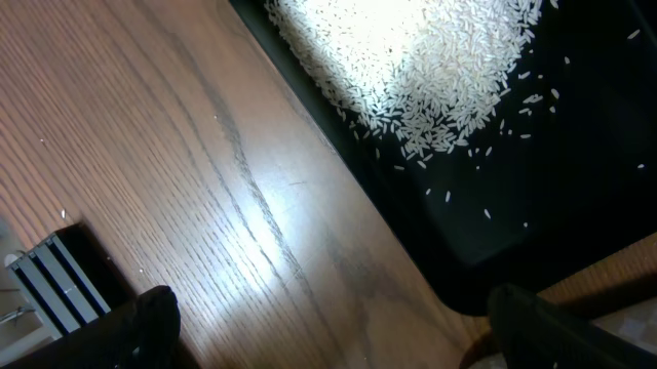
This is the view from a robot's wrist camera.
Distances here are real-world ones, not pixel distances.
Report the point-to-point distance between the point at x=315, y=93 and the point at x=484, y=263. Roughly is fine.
~16 cm
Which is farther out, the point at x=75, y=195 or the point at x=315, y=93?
the point at x=75, y=195
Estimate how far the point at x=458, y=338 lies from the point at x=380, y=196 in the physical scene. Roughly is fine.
~12 cm
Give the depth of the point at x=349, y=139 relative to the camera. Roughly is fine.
~21 cm
